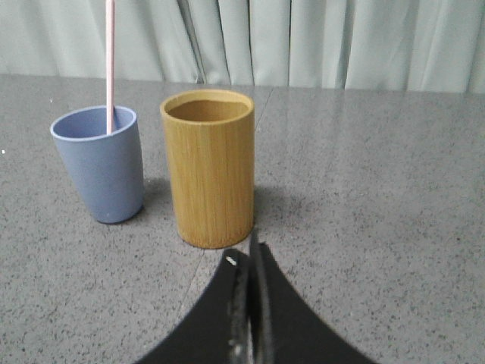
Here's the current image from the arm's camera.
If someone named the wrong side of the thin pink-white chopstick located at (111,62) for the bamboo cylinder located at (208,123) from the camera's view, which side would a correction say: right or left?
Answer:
right
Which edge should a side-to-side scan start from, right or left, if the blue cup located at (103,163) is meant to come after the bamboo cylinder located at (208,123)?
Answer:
right
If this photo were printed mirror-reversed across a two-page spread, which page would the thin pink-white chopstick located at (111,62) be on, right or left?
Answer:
right
